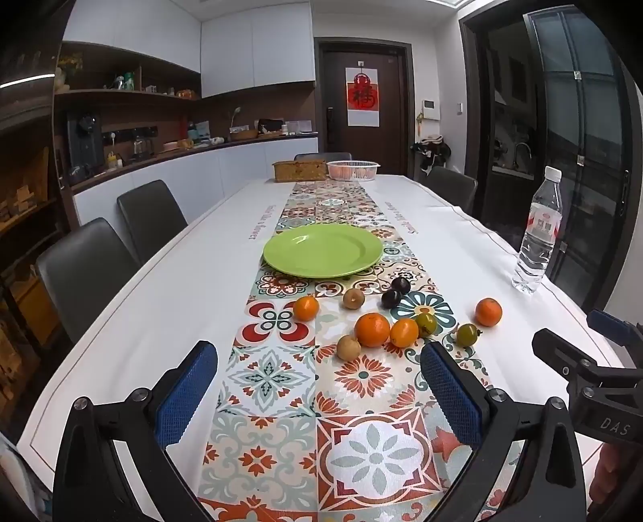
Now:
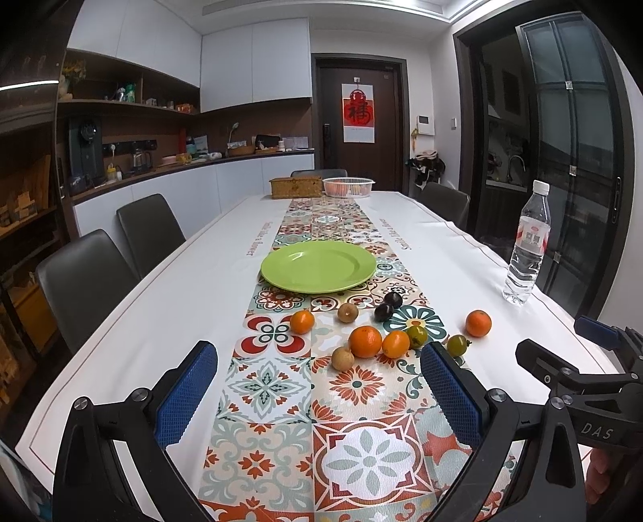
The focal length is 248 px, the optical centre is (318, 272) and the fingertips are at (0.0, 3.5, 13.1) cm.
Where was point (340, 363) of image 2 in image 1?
[346, 353]
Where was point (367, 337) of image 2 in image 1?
[374, 325]
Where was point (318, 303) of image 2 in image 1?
[322, 288]
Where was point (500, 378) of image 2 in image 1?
[511, 370]
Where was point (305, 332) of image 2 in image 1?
[309, 319]
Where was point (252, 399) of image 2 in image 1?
[254, 391]
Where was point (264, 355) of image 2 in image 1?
[266, 344]
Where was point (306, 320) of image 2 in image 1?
[310, 306]
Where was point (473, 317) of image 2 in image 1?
[483, 305]
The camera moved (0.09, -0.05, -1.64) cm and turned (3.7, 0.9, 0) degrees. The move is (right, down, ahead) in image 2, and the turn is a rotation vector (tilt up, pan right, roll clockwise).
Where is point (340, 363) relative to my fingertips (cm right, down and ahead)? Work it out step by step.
Match in image 1: (346, 353)
Lens distortion: small
Corrected for the turn = (346, 353) rotated by (-3.7, -0.9, 0) degrees = (343, 371)
Parallax in y = 371 - 363 = 8 px, too small to triangulate
Depth by eye: about 25.6 cm
Right of the camera: about 2.4 cm
Down from the camera: about 9.9 cm
From the fingertips = (right, down, depth) - fingertips = (2.4, 9.9, 25.6) - (0.0, 3.5, 13.1) = (2.4, 6.4, 12.5) cm
If I closed now, would that point be between the fingertips? no
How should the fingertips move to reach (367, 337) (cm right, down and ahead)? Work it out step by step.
Match in image 1: (374, 325)
Lens distortion: small
Corrected for the turn = (374, 325) rotated by (-3.7, -0.9, 0) degrees = (371, 342)
Parallax in y = 342 - 337 = 5 px, too small to triangulate
Depth by eye: about 27.0 cm
Right of the camera: about 5.5 cm
Down from the camera: about 7.3 cm
From the fingertips = (right, down, depth) - fingertips = (5.5, 7.3, 27.0) - (0.0, 3.5, 13.1) = (5.5, 3.8, 13.9) cm
If I closed now, would that point be between the fingertips? no
